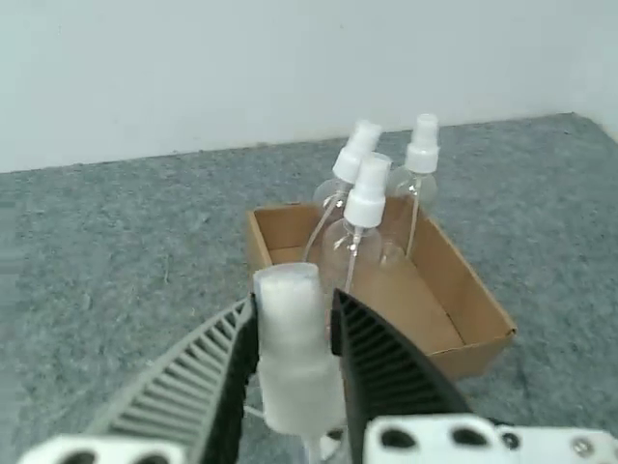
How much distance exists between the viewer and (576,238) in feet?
1.558

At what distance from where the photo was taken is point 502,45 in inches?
22.84

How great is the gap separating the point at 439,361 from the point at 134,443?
10.14 inches

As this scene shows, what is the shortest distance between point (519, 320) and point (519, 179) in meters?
0.234

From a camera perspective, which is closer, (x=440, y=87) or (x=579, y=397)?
(x=579, y=397)

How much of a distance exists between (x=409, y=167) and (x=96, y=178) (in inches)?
12.32

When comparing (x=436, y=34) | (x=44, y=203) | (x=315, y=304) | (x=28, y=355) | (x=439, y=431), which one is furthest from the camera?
(x=436, y=34)

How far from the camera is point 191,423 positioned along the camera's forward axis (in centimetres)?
8.0

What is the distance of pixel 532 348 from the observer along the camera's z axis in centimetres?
36.1

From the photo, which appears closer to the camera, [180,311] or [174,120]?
[180,311]

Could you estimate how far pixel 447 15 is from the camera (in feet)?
1.697

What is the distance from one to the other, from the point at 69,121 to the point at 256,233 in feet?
0.780

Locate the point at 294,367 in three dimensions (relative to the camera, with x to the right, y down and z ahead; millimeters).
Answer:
(-4, 40, 130)

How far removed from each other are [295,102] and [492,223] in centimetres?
26.2

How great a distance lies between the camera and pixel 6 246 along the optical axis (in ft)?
1.202

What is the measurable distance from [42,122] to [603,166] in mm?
681

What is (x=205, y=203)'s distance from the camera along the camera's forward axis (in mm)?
439

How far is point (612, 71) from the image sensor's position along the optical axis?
66.5 cm

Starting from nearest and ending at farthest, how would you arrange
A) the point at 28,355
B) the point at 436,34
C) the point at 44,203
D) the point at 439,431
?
the point at 439,431, the point at 28,355, the point at 44,203, the point at 436,34

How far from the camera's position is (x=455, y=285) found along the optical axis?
35.8 centimetres

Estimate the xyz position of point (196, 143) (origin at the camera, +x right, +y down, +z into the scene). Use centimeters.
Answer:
(-12.8, -10.4, 49.8)

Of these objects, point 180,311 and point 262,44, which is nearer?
point 180,311

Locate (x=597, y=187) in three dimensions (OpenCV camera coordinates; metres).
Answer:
(0.367, -0.060, 0.556)
